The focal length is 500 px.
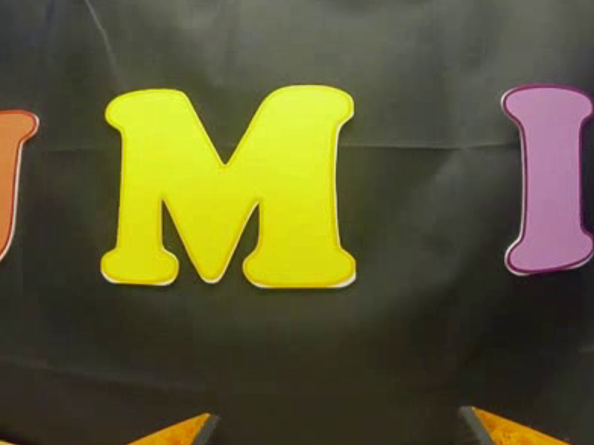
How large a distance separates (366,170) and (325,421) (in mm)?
423

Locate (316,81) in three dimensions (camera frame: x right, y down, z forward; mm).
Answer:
(27, -234, 685)

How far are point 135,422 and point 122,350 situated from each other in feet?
0.458

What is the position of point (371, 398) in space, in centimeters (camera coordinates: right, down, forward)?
(10.4, 29.5, 66.9)

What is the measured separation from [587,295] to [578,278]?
0.120ft

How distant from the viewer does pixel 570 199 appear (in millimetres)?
652

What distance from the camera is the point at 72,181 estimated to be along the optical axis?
0.693 metres

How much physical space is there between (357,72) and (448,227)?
29.0 centimetres

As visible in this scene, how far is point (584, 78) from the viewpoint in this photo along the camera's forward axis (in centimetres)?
65.8

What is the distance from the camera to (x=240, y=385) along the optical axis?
0.676 metres

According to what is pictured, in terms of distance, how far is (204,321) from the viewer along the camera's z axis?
26.66 inches

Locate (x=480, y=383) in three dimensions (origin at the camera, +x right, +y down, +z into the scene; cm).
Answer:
(27.1, 28.0, 66.3)

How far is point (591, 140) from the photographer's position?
0.655 m

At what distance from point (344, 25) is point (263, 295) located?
0.475 metres

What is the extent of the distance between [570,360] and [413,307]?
0.288 meters

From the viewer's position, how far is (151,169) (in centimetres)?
68.5

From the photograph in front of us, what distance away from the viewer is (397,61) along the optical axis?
2.241 feet

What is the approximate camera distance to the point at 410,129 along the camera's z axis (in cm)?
67.3
